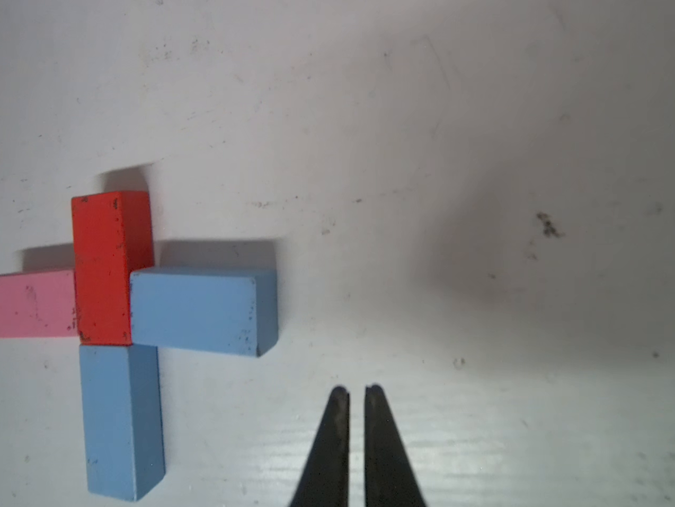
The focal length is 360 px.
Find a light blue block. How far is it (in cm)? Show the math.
Location: (120, 381)
Opposite edges: (84, 424), (161, 419)
Apparent span = √((161 − 84)² + (424 − 419)²) = 77 px
Actual span ≈ 3.2 cm
Distance = focal length × actual span ÷ apparent span = 360 × 3.2 ÷ 77 = 15.0 cm
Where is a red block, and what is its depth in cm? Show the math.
Location: (113, 239)
Opposite edges: (75, 270), (144, 267)
Apparent span = √((144 − 75)² + (270 − 267)²) = 69 px
Actual span ≈ 3.1 cm
Distance = focal length × actual span ÷ apparent span = 360 × 3.1 ÷ 69 = 16.2 cm
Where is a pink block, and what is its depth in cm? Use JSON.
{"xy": [32, 301], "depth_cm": 16.7}
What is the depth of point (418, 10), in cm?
12.7
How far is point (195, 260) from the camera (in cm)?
15.7
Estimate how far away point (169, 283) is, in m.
0.142
